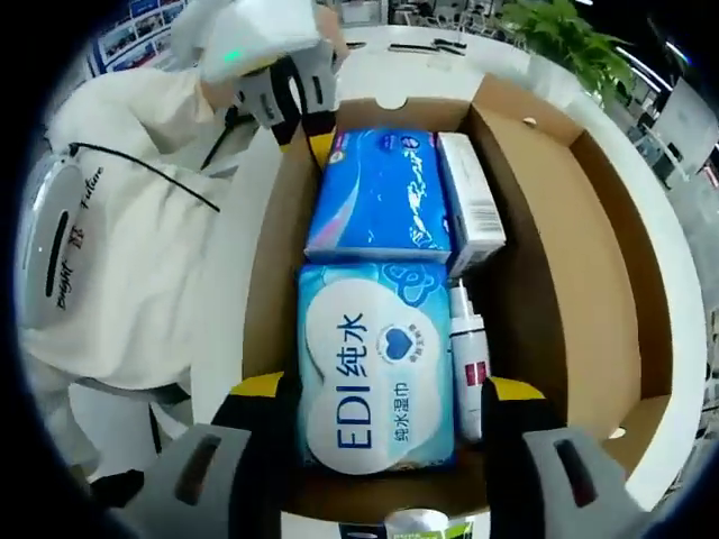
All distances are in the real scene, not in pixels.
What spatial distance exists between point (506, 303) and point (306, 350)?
12.8cm

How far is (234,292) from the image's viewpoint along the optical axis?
0.199 m

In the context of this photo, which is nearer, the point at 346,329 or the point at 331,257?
the point at 346,329

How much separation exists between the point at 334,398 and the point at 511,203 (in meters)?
0.155

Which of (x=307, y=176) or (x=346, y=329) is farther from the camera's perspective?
(x=307, y=176)

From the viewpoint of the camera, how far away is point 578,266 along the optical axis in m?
0.109

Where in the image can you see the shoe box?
(584, 225)

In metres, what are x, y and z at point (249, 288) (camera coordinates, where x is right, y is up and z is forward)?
(-0.063, -0.007, 0.103)

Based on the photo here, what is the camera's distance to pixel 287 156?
0.142 m

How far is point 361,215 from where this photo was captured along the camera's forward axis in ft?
0.499

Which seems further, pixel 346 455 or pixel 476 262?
pixel 476 262

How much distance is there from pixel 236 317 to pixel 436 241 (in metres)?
0.185

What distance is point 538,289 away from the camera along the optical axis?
0.357 feet

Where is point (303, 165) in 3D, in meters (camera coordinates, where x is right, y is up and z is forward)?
(-0.061, 0.089, 0.171)

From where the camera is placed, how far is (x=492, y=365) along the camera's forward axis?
0.147 metres

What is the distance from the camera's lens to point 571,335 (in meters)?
0.087

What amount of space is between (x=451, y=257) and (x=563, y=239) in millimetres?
82

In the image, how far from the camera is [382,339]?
0.118 meters
